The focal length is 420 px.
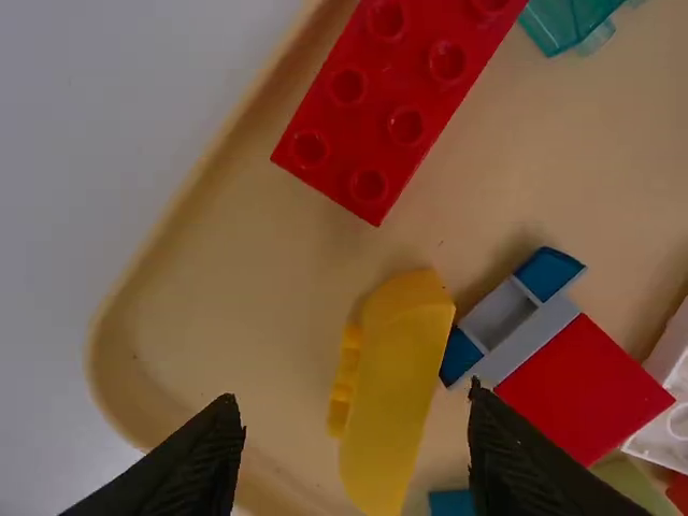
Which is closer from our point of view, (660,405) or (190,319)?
(660,405)

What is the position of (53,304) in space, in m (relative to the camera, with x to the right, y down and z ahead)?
(-0.100, 0.014, 0.138)

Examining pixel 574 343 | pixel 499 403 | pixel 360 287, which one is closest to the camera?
pixel 499 403

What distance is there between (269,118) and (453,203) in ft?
0.190

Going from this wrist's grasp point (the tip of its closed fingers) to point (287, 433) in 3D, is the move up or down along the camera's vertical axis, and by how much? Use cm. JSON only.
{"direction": "down", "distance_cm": 2.4}

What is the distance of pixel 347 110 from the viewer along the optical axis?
0.098 metres

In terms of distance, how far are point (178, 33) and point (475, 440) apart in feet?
0.429

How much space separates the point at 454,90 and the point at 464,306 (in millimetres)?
64

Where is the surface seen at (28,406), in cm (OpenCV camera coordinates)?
(-11.6, 5.2, 14.8)

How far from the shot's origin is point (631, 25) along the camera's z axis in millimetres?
110

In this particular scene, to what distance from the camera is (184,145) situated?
12.5cm

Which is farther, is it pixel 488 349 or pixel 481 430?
pixel 488 349

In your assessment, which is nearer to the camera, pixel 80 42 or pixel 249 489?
pixel 80 42

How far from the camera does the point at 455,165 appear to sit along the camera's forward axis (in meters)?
0.120

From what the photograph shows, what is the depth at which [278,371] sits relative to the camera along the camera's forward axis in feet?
0.451

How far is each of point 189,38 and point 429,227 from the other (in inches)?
3.44

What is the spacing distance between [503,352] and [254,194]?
8.4 cm

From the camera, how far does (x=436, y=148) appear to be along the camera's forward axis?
119 mm

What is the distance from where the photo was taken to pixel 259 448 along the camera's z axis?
145 mm

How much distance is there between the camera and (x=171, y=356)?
0.451ft

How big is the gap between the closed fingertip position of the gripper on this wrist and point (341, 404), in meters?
0.024

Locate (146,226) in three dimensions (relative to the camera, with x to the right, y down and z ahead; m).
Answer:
(-0.065, -0.011, 0.131)

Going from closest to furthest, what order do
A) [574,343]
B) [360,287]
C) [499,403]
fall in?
[499,403], [574,343], [360,287]

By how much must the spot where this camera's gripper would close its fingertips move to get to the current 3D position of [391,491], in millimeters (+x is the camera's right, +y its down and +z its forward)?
(10, 26, 16)

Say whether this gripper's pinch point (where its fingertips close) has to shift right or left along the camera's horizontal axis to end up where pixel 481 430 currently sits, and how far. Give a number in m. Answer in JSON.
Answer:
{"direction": "right", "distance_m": 0.026}

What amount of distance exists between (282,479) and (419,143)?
0.123m

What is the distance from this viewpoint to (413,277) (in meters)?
0.121
